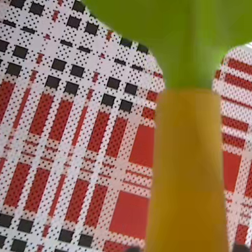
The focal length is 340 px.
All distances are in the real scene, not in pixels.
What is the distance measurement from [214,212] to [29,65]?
0.60m

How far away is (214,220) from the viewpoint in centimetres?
7.9

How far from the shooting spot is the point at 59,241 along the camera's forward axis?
0.64m

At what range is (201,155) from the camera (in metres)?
0.08

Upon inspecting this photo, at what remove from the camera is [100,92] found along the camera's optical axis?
2.123 ft

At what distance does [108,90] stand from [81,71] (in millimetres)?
59

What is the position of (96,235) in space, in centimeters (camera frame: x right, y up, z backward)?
(-4.4, -17.3, -64.3)

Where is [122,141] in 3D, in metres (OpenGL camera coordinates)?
(-0.001, -0.024, -0.647)

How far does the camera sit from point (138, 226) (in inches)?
25.45

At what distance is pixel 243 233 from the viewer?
0.66 metres

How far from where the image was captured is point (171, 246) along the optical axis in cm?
7.8

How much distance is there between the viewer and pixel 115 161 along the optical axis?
0.65 meters

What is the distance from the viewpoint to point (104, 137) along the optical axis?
2.118ft

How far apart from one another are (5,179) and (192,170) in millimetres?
598

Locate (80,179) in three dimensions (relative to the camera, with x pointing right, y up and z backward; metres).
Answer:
(-0.073, -0.083, -0.643)

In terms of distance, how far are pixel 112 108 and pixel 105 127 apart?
0.116ft
